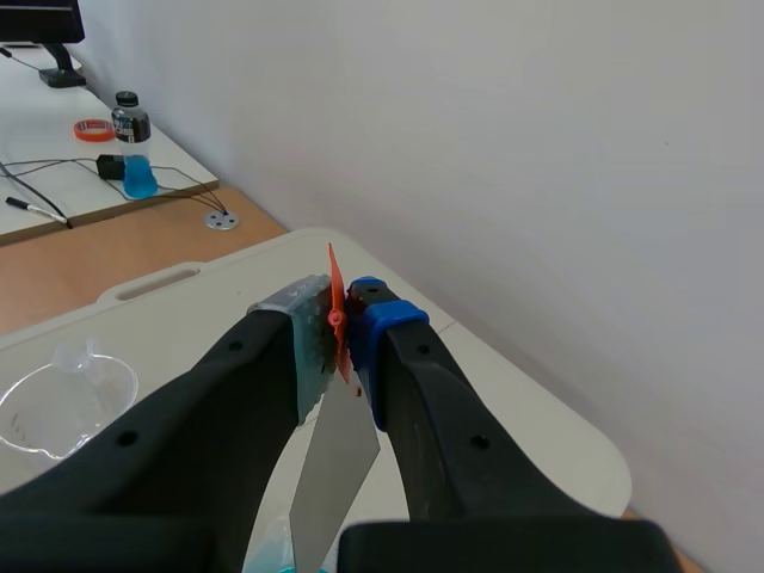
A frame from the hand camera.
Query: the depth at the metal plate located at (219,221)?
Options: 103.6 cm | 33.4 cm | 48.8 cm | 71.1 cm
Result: 103.6 cm
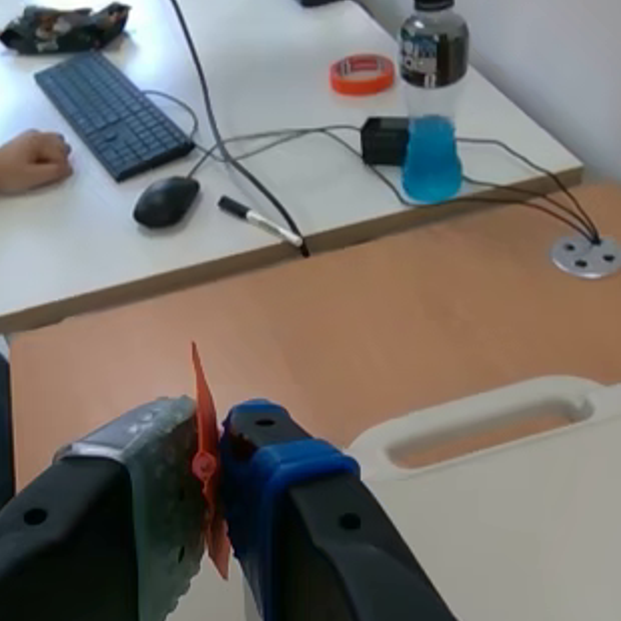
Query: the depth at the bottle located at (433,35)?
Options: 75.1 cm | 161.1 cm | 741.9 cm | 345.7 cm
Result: 75.1 cm
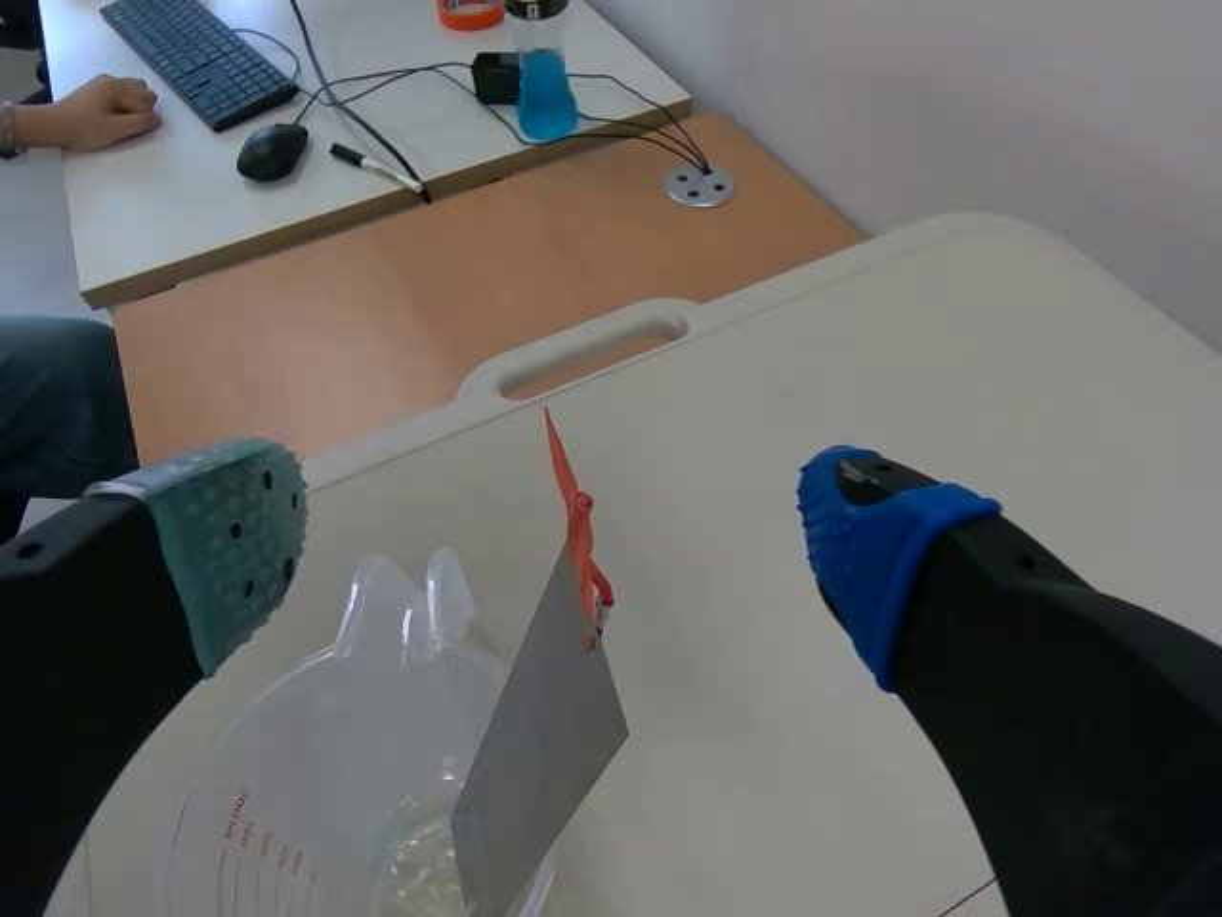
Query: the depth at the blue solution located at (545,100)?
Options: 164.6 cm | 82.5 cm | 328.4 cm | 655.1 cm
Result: 82.5 cm
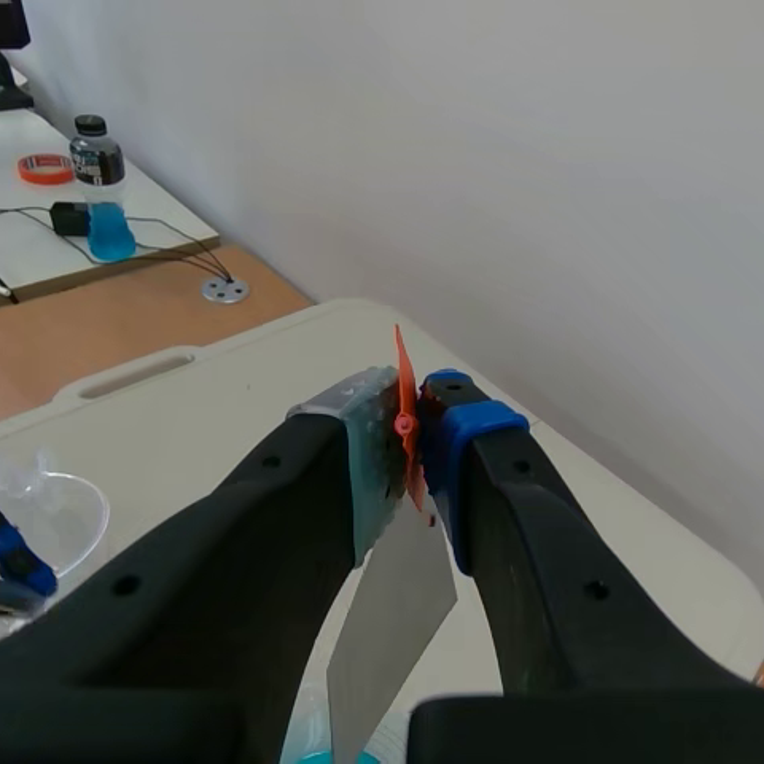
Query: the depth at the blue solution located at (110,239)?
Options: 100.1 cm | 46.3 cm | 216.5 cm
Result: 100.1 cm
